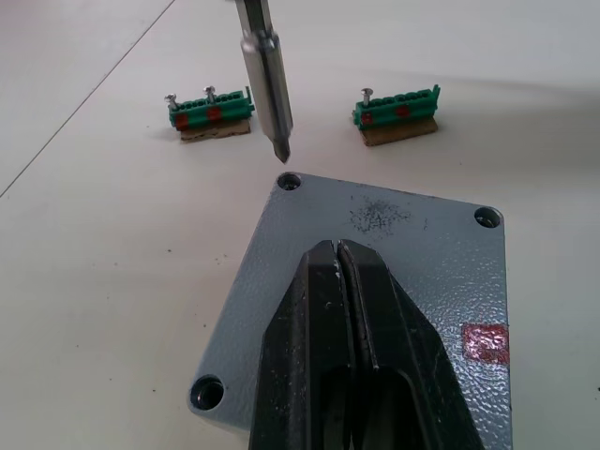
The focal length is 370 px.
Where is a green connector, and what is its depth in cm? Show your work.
Pixel: (409, 107)
Edge pixels: (354, 111), (436, 100)
Apparent size = sqrt((436 - 354)^2 + (111 - 100)^2) = 83 px
True size: about 4.6 cm
Distance from the camera = focal length * true size / apparent size = 370 * 4.6 / 83 = 20.5 cm
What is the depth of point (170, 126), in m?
0.234
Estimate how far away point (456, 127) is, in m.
0.220
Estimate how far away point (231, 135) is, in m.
0.222
